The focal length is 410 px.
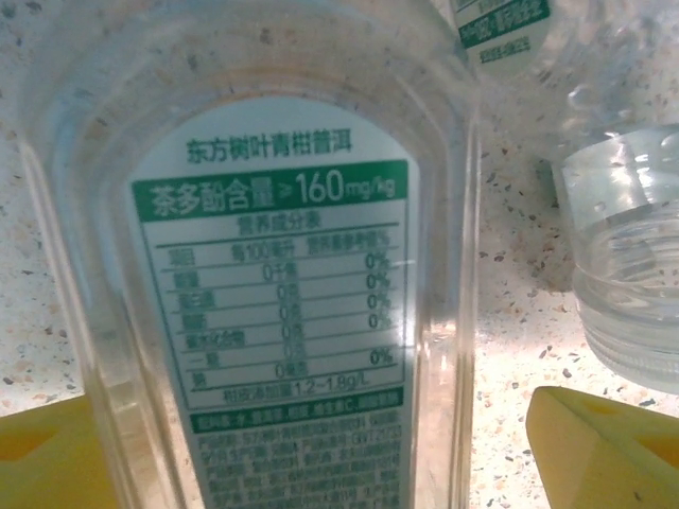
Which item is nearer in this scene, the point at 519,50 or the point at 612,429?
the point at 612,429

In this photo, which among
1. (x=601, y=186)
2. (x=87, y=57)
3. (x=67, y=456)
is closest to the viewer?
(x=67, y=456)

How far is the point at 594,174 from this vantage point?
0.363 ft

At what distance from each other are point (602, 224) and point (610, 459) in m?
0.068

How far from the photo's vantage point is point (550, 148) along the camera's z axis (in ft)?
0.352

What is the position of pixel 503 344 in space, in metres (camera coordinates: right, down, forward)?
(0.048, 0.027, 0.121)

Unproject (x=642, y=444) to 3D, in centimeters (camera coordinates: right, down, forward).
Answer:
(4.9, 3.1, 6.5)

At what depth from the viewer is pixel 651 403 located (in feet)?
0.445

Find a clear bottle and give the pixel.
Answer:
[286, 265]

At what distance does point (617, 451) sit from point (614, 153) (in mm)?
80

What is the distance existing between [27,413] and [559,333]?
0.132m

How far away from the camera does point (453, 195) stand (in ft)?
0.352

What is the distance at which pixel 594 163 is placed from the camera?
0.110m

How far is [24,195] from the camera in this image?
0.310 ft

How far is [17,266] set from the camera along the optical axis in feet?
0.323

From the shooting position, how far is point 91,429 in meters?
0.069

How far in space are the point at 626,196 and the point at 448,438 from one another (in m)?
0.087

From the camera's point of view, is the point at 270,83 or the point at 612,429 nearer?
the point at 612,429
